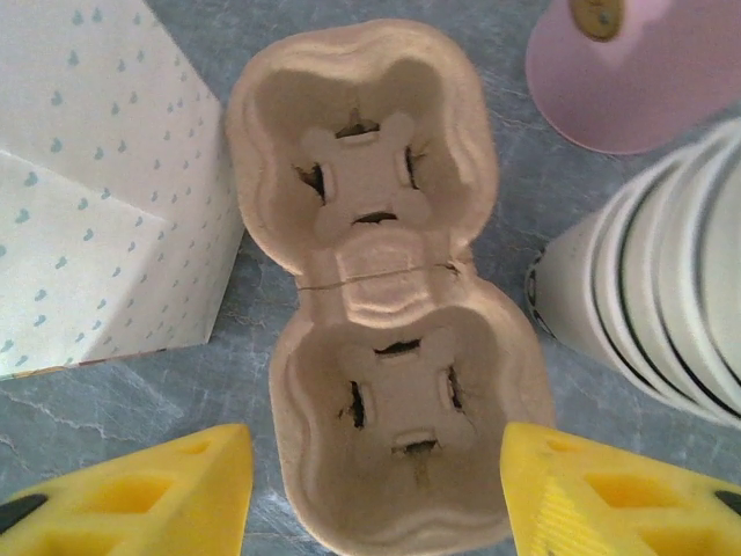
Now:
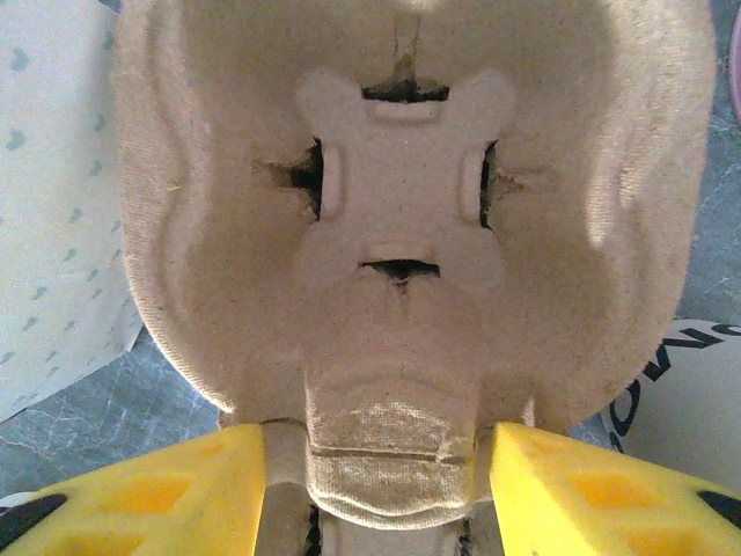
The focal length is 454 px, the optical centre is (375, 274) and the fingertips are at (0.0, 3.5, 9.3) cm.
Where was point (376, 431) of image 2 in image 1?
[376, 263]
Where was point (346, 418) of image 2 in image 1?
[359, 260]
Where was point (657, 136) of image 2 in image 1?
[464, 107]
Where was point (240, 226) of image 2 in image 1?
[290, 194]
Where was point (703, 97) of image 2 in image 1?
[476, 88]
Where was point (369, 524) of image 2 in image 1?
[384, 324]
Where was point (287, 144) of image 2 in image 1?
[303, 161]
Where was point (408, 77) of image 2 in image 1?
[357, 122]
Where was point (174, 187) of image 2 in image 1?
[261, 170]
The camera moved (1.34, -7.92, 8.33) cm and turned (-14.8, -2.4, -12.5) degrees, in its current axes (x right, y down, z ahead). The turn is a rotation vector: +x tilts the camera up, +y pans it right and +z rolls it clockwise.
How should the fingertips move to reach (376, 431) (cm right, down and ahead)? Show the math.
In image 1: (376, 263)
Lens distortion: small
With the camera's turn undone = (376, 263) rotated by (14.8, 2.4, 12.5) degrees = (411, 146)
Disparity in y = 146 - 431 = -285 px
Pixels from centre = 146 - 274 = -128 px
Depth = (focal length * move down - pixels from centre * move ahead) / disparity = (454 * (-7.92) - (-128) * 8.33) / (-285) = (-3595.68 - (-1066.24)) / (-285) = -2529.44 / (-285) = 8.9 cm
Right of the camera = (x - centre x) * depth / focal length = (376 - 375) * 8.9 / 454 = 0.0 cm
Down from the camera = (y - centre y) * depth / focal length = (431 - 274) * 8.9 / 454 = 3.1 cm
From the fingertips = (right, down, depth) - fingertips = (0.0, 3.1, 8.9) - (0.0, 3.5, 9.3) = (0.0, -0.4, -0.4) cm
Would the fingertips close on that exact spot? yes
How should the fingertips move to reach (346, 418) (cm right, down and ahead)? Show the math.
In image 1: (359, 260)
Lens distortion: small
With the camera's turn undone = (359, 260) rotated by (14.8, 2.4, 12.5) degrees = (394, 139)
Disparity in y = 139 - 418 = -279 px
Pixels from centre = 139 - 274 = -135 px
Depth = (focal length * move down - pixels from centre * move ahead) / disparity = (454 * (-7.92) - (-135) * 8.33) / (-279) = (-3595.68 - (-1124.55)) / (-279) = -2471.13 / (-279) = 8.9 cm
Right of the camera = (x - centre x) * depth / focal length = (346 - 375) * 8.9 / 454 = -0.6 cm
Down from the camera = (y - centre y) * depth / focal length = (418 - 274) * 8.9 / 454 = 2.8 cm
From the fingertips = (right, down, depth) - fingertips = (-0.6, 2.8, 8.9) - (0.0, 3.5, 9.3) = (-0.6, -0.7, -0.4) cm
Would the fingertips close on that exact spot? yes
